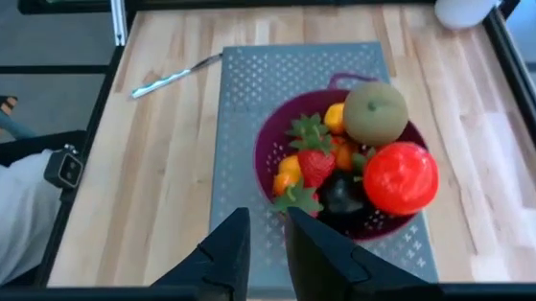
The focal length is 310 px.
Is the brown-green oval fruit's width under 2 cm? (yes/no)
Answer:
No
